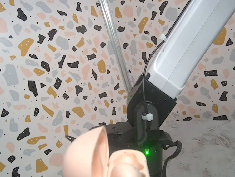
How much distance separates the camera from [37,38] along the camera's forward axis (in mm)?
717

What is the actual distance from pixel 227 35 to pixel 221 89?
0.198m

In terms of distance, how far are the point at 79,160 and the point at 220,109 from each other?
2.669 feet

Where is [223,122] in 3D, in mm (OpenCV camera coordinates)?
(404, 123, 648)

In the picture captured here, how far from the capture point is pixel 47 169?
0.680m

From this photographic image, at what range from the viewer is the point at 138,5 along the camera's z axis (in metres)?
0.863

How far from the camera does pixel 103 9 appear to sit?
3.101ft

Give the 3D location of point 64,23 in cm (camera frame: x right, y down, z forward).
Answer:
(-22.6, -25.4, 80.4)

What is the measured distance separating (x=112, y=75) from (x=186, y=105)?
0.407m

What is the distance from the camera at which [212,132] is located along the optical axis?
2.005ft

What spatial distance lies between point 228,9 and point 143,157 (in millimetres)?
234

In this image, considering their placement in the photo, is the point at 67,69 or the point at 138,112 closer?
the point at 138,112

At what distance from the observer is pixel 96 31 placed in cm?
91.9

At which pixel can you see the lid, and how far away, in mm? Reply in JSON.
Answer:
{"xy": [83, 165], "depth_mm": 71}

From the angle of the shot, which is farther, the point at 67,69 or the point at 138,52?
the point at 138,52

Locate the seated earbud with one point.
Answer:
(125, 174)

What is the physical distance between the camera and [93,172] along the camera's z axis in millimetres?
71

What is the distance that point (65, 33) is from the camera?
0.802 m

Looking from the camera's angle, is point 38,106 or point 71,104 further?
point 71,104
